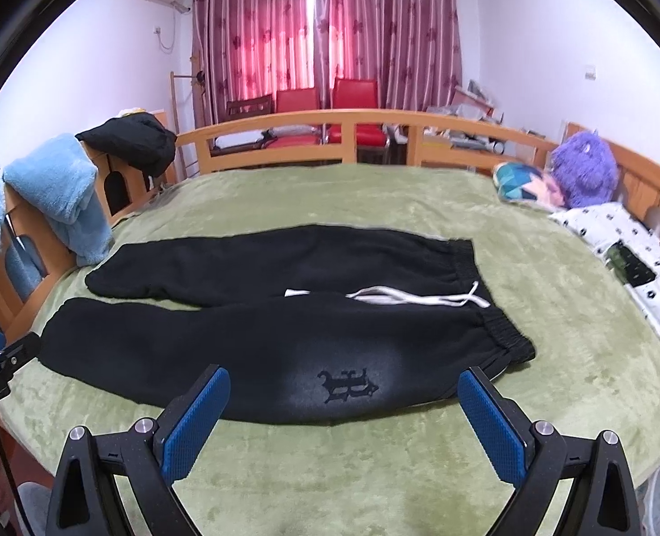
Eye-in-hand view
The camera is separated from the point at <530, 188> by 31 inches.
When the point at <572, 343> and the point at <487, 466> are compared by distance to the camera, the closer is the point at <487, 466>.
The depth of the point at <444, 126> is 38 inches.
